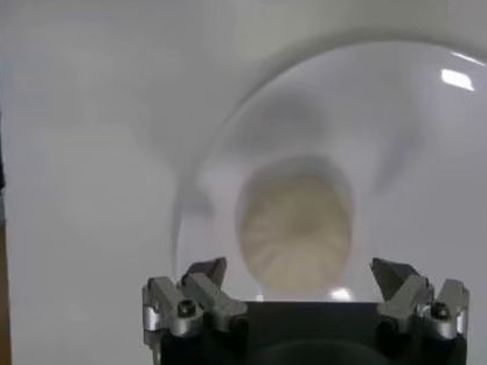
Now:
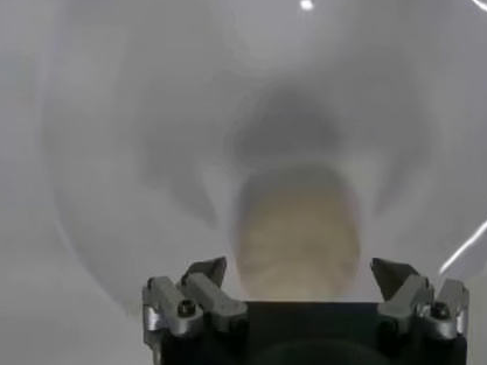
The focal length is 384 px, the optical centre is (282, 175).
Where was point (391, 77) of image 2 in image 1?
[486, 214]
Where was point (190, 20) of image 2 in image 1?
[305, 169]
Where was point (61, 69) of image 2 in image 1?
[193, 221]
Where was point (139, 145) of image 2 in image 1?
[259, 285]
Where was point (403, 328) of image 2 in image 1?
on the gripper
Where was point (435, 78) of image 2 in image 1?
out of view
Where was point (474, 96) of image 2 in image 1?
out of view
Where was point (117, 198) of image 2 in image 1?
hidden
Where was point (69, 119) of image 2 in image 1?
hidden
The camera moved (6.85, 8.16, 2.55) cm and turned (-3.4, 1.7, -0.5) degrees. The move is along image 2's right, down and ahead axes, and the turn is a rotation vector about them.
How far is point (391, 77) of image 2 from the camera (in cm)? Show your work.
In image 1: (486, 214)
Lens distortion: small
Without the rotation = (486, 214) rotated by (3.4, -1.7, 0.5) degrees = (471, 192)
Disparity in y = 192 − 77 = 115 px
Pixels from centre = 192 − 175 = 17 px
Depth = (focal length × move down − pixels from centre × move ahead) / disparity = (384 × 8.16 − 17 × 2.55) / 115 = (3133.44 − 43.35) / 115 = 3090.09 / 115 = 26.9 cm
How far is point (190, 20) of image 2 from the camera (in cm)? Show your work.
In image 1: (305, 169)
Lens distortion: small
Without the rotation = (305, 169) rotated by (3.4, -1.7, 0.5) degrees = (294, 146)
Disparity in y = 146 − 20 = 126 px
Pixels from centre = 146 − 175 = -29 px
Depth = (focal length × move down − pixels from centre × move ahead) / disparity = (384 × 8.16 − (-29) × 2.55) / 126 = (3133.44 − (-73.95)) / 126 = 3207.39 / 126 = 25.5 cm
